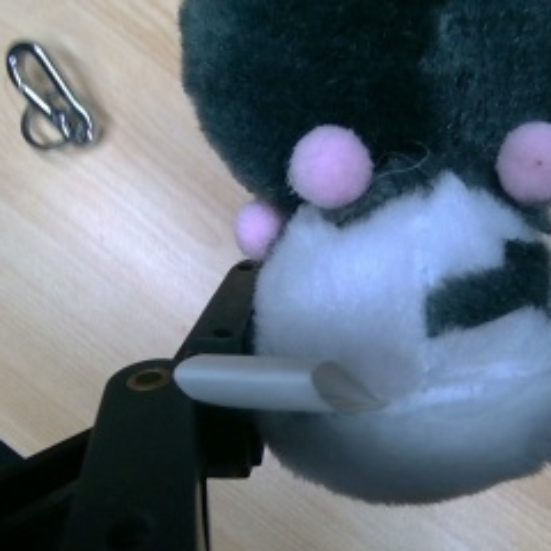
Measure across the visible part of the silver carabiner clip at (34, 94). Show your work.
Physical span ≈ 4.3 cm
Endpoints: (7, 55), (69, 143)
Span in the image = √((69 - 7)² + (143 - 55)²) = 108 px
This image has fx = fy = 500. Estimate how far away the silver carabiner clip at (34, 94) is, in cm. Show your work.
Distance = focal length × physical span / span in the image = 500 × 4.3 / 108 = 19.9 cm
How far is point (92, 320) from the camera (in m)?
0.22
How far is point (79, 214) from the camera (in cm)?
22.2
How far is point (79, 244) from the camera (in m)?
0.22
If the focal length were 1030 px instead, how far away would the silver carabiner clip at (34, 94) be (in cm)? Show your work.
Distance = focal length × physical span / span in the image = 1030 × 4.3 / 108 = 41.0 cm
